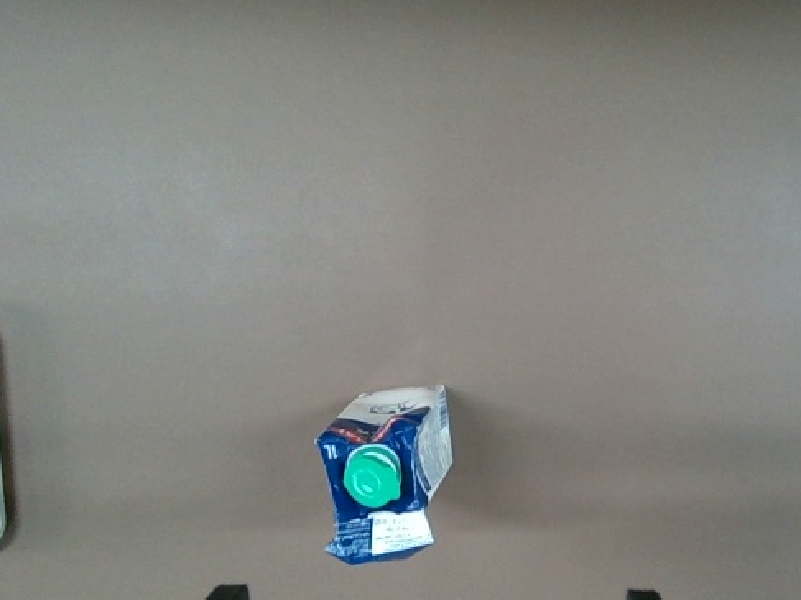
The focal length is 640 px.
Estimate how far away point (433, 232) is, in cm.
53.2
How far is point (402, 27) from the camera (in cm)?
51.1
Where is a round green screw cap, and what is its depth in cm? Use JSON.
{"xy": [370, 477], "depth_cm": 36.8}
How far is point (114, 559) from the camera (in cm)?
56.6
